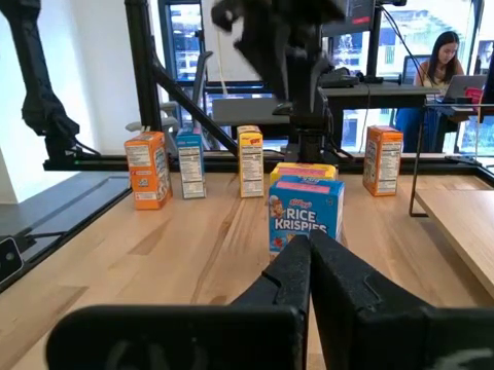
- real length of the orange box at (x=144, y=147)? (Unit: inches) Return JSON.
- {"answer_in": 5.2}
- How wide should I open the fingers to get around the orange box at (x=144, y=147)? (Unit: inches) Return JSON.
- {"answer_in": 2.8}
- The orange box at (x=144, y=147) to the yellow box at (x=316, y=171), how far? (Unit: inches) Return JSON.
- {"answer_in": 12.1}
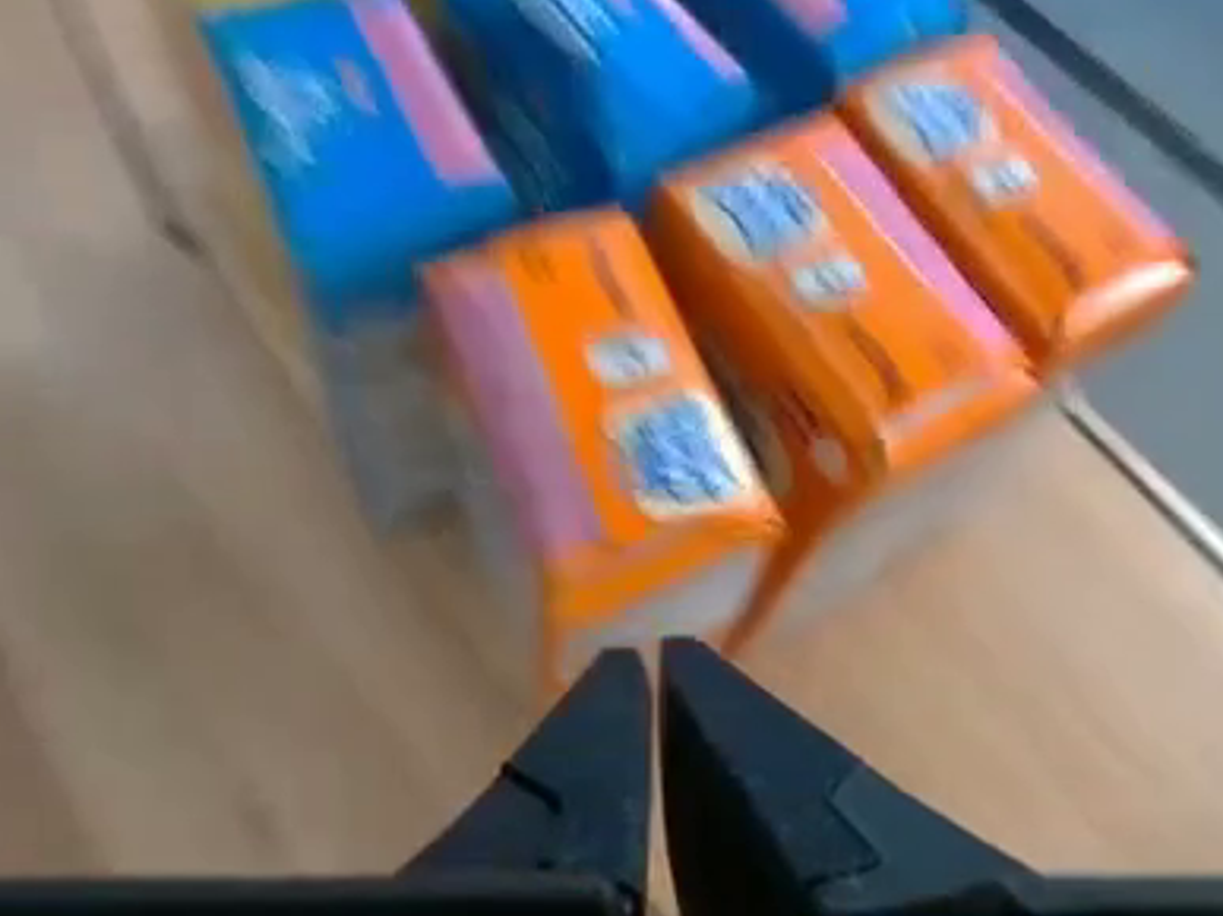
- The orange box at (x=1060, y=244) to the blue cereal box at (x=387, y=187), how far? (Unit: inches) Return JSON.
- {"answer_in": 5.0}
